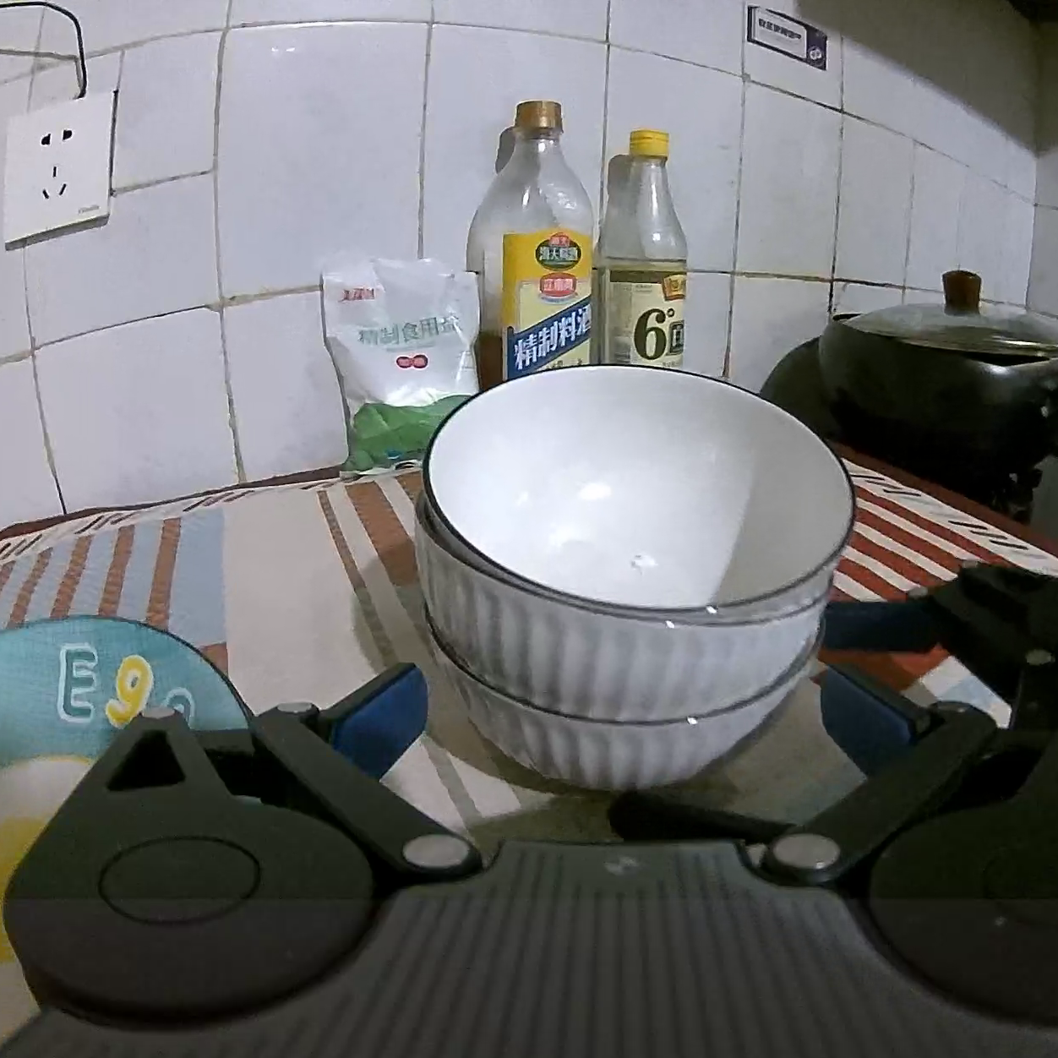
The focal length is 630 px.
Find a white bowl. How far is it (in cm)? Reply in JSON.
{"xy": [547, 650], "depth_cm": 13.0}
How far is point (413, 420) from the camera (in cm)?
40.6
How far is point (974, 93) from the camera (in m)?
0.666
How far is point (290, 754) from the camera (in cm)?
7.8
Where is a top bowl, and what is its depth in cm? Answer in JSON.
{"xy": [654, 490], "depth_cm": 22.2}
